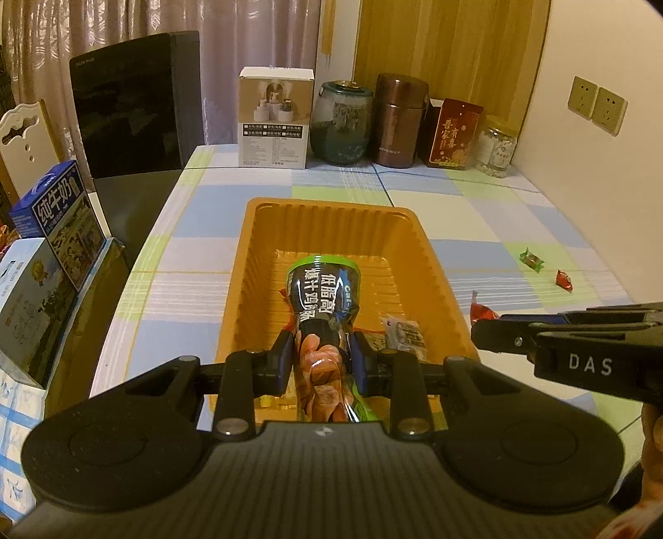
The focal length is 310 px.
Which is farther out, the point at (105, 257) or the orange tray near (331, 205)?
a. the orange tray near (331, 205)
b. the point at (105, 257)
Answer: b.
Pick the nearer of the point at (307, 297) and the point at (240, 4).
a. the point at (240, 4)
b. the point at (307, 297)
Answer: b.
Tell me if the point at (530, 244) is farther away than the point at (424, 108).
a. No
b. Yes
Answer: a.
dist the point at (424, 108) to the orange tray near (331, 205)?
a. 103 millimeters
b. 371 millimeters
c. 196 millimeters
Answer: b.
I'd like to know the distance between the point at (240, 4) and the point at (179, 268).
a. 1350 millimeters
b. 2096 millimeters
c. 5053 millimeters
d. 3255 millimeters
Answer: a.
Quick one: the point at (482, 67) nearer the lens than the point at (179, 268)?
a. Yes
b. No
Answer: b.
